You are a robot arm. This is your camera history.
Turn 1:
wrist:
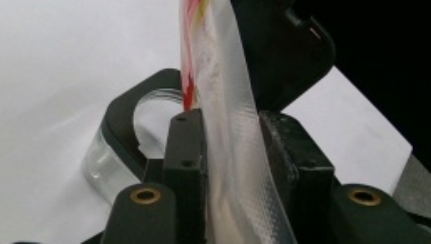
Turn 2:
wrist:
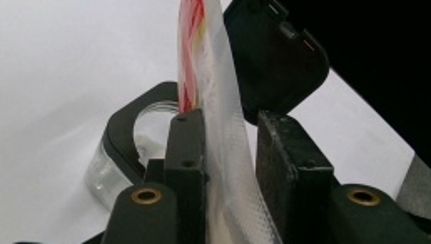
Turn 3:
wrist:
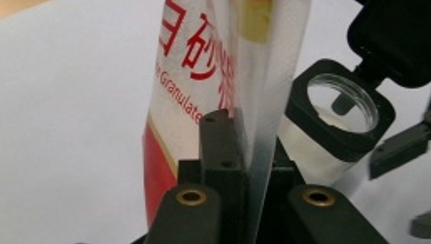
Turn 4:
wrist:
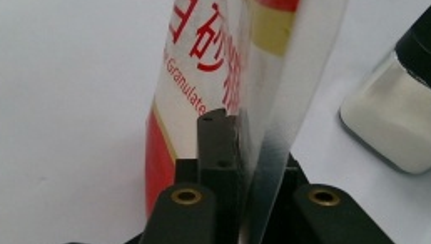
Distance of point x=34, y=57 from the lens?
22.7 cm
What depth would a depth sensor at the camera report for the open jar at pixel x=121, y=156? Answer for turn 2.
20.8 cm
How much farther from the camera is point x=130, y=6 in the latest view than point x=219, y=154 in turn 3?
19.4 cm
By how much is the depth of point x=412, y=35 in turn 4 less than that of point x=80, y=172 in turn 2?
6.2 cm
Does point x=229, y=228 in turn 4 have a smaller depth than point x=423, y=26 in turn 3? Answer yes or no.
yes
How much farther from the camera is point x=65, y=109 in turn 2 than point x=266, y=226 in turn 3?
20.8 cm
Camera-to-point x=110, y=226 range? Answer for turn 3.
25.2 cm
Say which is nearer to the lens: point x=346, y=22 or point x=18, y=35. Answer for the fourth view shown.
point x=18, y=35
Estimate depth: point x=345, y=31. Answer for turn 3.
47.9 cm
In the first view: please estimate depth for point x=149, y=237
6.3 cm
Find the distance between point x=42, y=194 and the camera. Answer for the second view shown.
25.4 cm
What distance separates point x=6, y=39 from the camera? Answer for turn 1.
28.5 cm
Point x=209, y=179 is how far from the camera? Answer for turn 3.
8.2 cm
